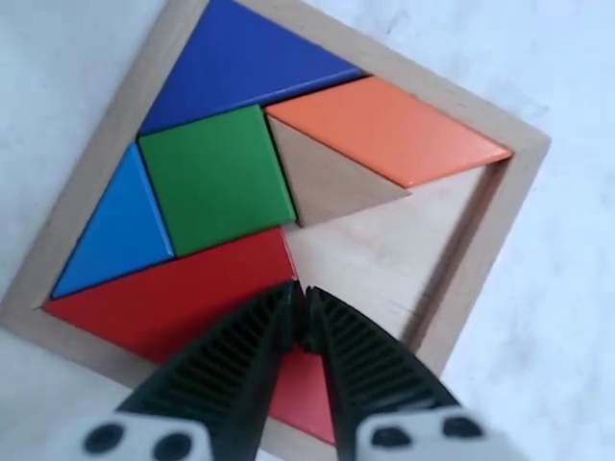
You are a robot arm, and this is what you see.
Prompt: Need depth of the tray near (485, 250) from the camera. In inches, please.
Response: 5.6 in

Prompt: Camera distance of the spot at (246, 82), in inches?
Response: 5.4 in

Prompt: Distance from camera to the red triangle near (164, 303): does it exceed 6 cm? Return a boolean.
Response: true

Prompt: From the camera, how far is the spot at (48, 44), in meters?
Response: 0.143 m

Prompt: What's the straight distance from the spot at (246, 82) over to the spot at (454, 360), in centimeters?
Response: 11.6 cm

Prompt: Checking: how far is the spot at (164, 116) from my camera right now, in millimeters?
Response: 136 mm

